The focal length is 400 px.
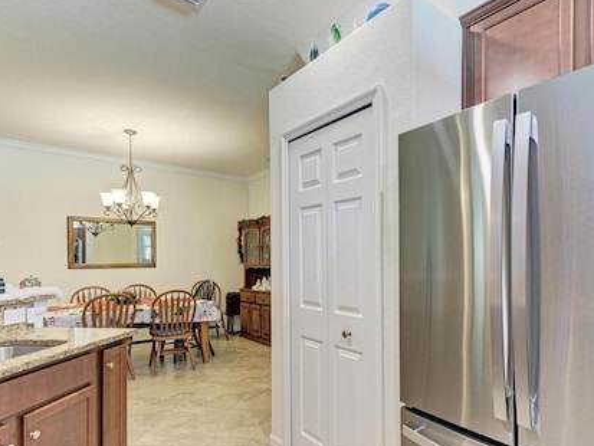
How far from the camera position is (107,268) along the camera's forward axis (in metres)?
5.90

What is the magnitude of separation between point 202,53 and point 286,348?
2237mm

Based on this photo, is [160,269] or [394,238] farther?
[160,269]

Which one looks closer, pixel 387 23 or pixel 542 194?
pixel 542 194

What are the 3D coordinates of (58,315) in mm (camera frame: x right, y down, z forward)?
(-2437, 968, 4190)

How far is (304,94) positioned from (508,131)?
153cm

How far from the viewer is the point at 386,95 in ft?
6.26

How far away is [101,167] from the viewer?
598 centimetres

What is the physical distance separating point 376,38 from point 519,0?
617mm

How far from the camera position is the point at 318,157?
237cm

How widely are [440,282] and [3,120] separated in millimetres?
4993

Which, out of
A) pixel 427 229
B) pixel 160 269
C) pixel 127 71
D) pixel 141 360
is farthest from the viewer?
pixel 160 269

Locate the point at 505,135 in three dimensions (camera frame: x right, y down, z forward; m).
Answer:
(0.59, -0.24, 1.13)

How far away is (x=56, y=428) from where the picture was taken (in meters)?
1.73

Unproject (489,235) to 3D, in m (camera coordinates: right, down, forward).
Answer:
(0.57, 0.04, 1.16)

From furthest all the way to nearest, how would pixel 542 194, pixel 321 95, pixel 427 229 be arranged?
pixel 321 95 → pixel 427 229 → pixel 542 194

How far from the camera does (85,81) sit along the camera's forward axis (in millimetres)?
3613

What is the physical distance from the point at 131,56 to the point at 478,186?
2892 millimetres

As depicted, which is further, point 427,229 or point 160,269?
point 160,269

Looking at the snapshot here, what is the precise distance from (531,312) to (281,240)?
1.72 m

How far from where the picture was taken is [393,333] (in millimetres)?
1787

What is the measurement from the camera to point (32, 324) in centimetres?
230

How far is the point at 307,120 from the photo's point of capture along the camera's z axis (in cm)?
240
